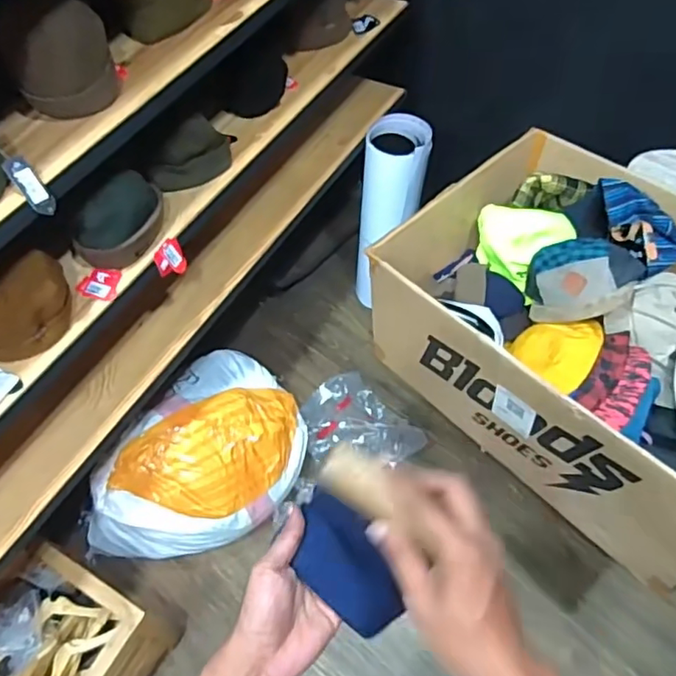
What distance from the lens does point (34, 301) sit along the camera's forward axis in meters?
0.805

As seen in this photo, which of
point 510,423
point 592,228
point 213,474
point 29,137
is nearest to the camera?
point 29,137

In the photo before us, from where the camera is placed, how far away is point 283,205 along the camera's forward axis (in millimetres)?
1321

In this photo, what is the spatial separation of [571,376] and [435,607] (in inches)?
24.96

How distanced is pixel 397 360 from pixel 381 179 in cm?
51.3

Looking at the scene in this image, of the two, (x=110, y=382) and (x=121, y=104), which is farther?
(x=110, y=382)

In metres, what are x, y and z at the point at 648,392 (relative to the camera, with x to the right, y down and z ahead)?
(0.501, 0.088, 0.928)

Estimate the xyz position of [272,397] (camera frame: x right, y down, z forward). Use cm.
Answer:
(-16.3, 14.6, 143.8)

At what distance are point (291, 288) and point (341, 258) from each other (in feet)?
0.648

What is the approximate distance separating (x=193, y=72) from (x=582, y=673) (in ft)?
4.549

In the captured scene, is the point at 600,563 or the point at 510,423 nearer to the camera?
the point at 510,423

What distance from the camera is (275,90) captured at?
46.17 inches

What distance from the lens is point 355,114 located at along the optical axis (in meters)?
1.431

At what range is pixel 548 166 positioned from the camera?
120.9 cm

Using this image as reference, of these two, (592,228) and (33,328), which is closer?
(33,328)

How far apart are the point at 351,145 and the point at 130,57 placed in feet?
2.061

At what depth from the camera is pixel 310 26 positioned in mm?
1138

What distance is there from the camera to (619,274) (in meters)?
1.012

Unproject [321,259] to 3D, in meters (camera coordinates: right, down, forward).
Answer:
(-0.056, -0.270, 1.964)

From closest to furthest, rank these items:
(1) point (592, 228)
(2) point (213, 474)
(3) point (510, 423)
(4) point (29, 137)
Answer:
(4) point (29, 137) < (3) point (510, 423) < (1) point (592, 228) < (2) point (213, 474)

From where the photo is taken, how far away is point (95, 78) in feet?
2.522

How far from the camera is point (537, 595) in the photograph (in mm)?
1342

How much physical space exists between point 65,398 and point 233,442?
395mm
